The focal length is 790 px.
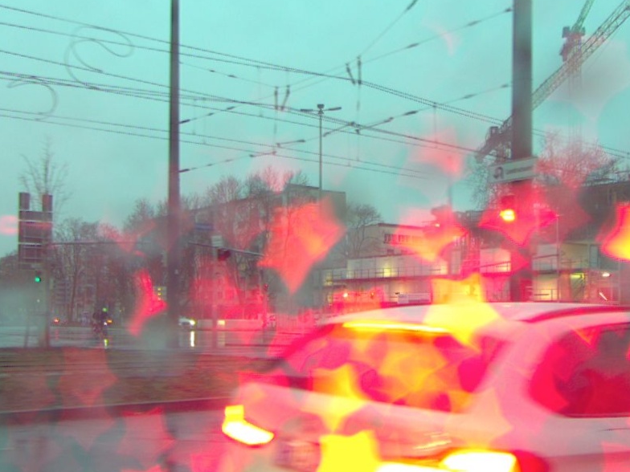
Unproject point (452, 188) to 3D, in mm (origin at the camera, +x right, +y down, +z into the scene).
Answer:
(2794, -945, 17670)

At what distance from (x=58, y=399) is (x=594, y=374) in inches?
288

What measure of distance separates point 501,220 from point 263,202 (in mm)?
9375

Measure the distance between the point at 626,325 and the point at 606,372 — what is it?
425 millimetres

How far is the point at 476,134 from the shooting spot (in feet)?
57.9

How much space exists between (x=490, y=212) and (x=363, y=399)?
584 inches

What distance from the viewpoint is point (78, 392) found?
9.77 meters

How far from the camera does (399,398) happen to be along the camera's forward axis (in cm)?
317

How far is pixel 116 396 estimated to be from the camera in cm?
979

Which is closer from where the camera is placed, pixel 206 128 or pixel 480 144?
pixel 480 144

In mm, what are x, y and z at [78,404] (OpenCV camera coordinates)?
(-2846, 1941, 9130)

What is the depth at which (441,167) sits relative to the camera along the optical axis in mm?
17763

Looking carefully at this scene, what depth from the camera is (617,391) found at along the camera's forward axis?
356cm

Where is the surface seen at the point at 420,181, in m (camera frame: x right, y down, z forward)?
(2.16, -1.12, 17.77)

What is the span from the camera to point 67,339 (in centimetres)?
2330

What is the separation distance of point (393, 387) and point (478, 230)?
14.5 meters

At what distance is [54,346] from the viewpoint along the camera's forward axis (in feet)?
66.9

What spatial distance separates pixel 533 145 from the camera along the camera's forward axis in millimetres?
17102

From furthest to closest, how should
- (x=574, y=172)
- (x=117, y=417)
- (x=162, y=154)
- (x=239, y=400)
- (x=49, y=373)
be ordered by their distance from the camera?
(x=162, y=154)
(x=574, y=172)
(x=49, y=373)
(x=117, y=417)
(x=239, y=400)

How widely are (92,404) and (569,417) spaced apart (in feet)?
23.4

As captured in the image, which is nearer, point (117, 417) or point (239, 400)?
point (239, 400)

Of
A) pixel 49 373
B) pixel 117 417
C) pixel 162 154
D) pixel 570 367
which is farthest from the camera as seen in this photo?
pixel 162 154

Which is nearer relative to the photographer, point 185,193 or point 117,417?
point 117,417
